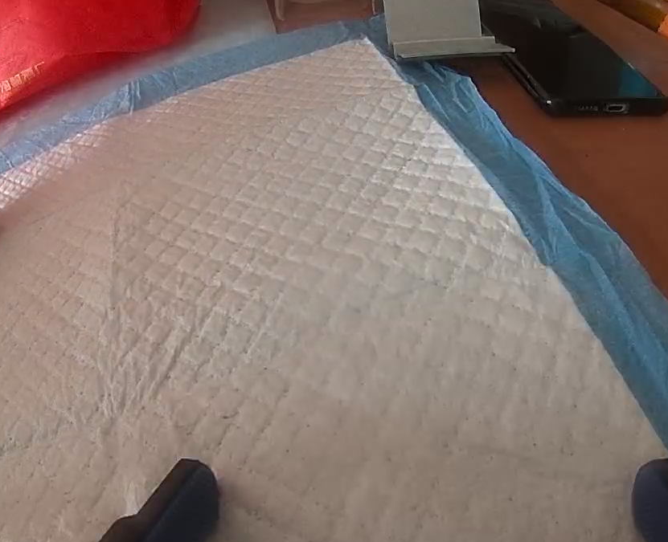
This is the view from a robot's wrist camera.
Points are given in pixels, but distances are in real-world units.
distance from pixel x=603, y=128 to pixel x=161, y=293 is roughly 0.189 m
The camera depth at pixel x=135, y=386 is 0.136 m.
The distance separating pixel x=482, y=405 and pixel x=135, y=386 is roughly 0.099 m.
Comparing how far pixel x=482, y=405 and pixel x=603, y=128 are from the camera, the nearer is pixel x=482, y=405.
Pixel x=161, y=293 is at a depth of 0.159 m.
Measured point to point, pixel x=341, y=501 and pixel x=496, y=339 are 0.059 m apart.
